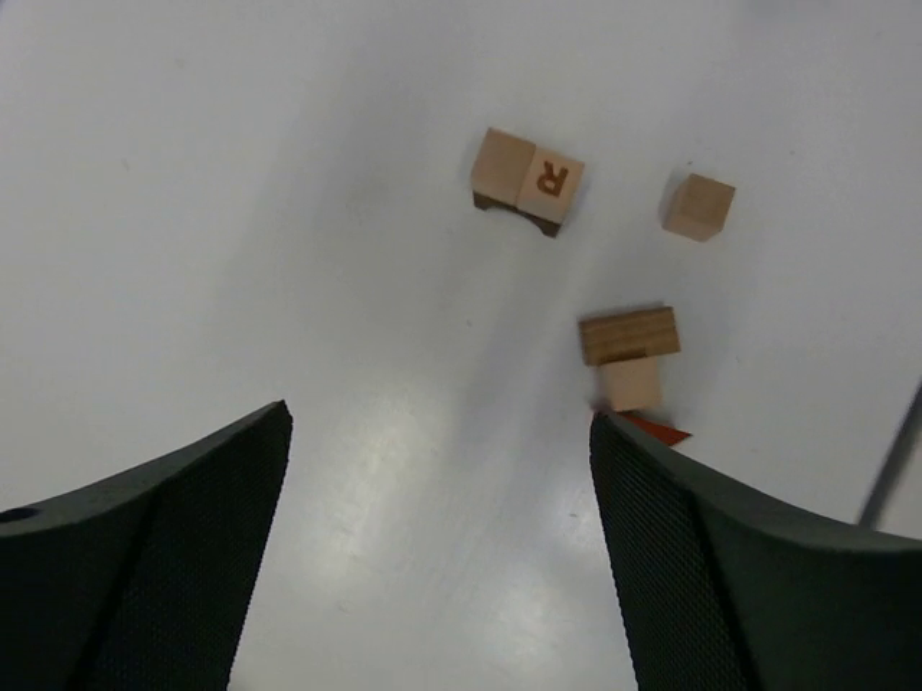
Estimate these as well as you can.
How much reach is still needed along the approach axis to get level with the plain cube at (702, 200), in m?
About 0.213 metres, forward only.
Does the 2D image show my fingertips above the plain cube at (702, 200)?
No.
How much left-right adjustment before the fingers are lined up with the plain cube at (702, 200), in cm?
Close to 15.4 centimetres to the right.
